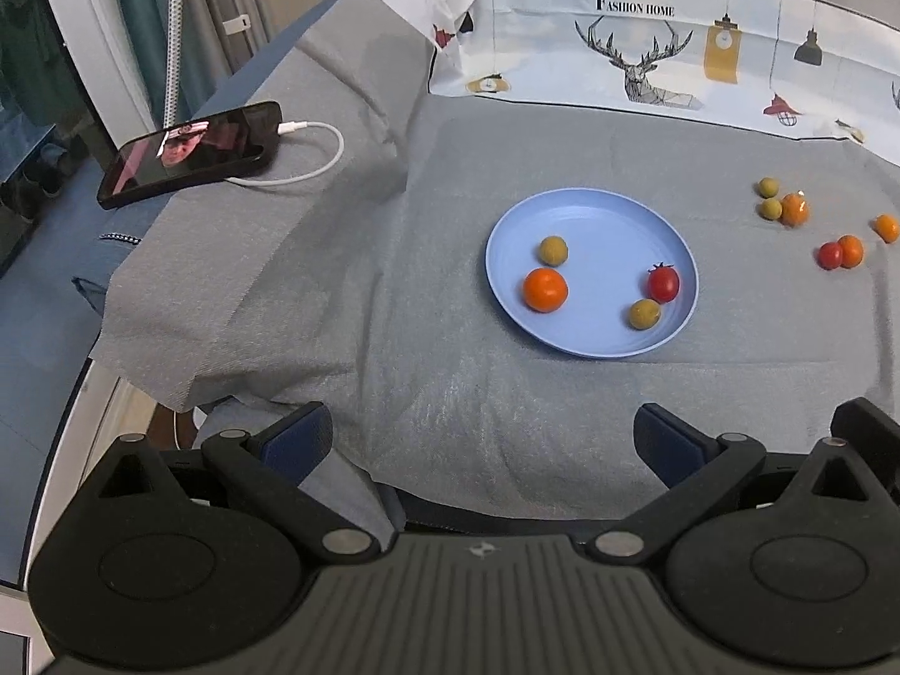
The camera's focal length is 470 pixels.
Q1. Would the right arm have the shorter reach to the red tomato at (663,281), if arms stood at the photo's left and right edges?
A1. yes

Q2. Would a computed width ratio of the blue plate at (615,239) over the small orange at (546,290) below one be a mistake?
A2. yes

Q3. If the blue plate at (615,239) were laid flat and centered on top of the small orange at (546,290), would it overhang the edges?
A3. yes

